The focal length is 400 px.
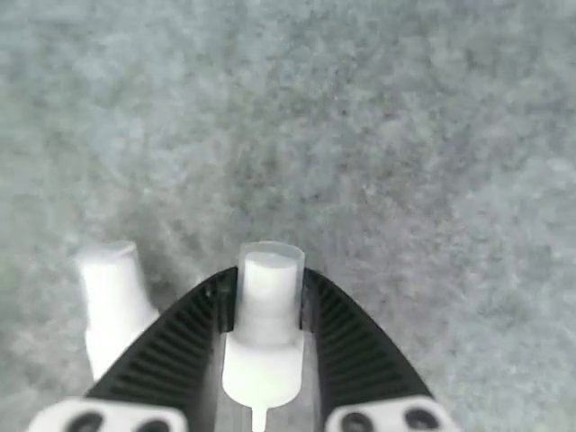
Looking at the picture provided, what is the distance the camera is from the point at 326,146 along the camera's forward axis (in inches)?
4.78

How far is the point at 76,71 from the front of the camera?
0.376 ft

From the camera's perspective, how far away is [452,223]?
13.0cm

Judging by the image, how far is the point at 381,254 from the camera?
13.4 cm

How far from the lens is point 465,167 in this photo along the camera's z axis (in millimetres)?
124

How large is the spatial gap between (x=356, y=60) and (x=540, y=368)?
128mm

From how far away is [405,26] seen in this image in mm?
111

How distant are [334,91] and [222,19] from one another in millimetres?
36

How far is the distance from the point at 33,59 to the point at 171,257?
69 mm

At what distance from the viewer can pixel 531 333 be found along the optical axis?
0.144 meters

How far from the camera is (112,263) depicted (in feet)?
0.398

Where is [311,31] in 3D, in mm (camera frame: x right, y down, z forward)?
(4, -51, 112)

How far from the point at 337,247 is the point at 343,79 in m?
0.052

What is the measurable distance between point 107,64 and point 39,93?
0.022m

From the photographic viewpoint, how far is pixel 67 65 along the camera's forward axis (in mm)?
114

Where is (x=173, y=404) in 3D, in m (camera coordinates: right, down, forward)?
(-0.024, 0.037, 0.081)

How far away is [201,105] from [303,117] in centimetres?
3.0

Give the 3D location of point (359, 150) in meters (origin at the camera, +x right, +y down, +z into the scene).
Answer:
(0.019, -0.020, 0.122)
